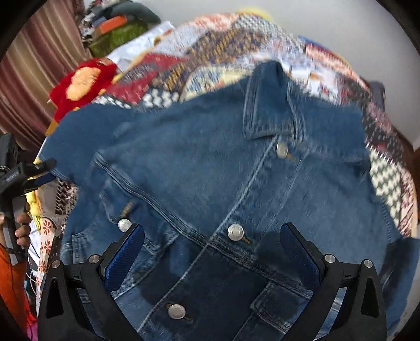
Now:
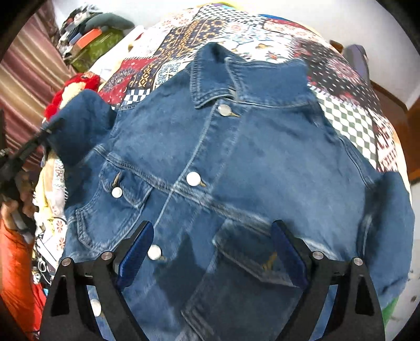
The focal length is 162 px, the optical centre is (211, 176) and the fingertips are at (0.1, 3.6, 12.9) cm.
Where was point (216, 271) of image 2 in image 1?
[249, 332]
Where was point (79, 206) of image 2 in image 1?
[76, 230]
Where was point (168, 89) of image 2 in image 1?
[209, 102]
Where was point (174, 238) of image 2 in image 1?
[204, 298]
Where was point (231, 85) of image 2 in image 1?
[291, 119]
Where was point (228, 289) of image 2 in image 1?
out of view
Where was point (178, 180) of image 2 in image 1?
[216, 232]
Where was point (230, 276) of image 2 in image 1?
[263, 336]
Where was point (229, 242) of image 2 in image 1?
[268, 306]
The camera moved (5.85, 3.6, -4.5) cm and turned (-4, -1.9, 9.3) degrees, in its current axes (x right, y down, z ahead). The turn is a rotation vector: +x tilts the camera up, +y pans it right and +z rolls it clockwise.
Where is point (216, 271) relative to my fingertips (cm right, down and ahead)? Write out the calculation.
Match in image 1: (249, 332)
Lens distortion: too large to triangulate
Depth ≈ 15.3 cm
Right of the camera ≈ 0.5 cm
Down from the camera ≈ 10.2 cm
Offset = (right, down, depth) - fingertips = (0.5, 10.2, 15.3) - (0.1, 3.6, 12.9) = (0.4, 6.6, 2.4) cm
If I closed now, would that point be between the fingertips? no
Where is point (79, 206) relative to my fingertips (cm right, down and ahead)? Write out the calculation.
Match in image 1: (76, 230)
Lens distortion: too large to triangulate
Depth ≈ 22.4 cm
Right of the camera ≈ -24.8 cm
Down from the camera ≈ 5.5 cm
Offset = (right, down, depth) - fingertips = (-24.8, 5.5, 22.4) - (0.1, 3.6, 12.9) = (-24.9, 1.9, 9.5) cm
If I closed now, would that point be between the fingertips? no
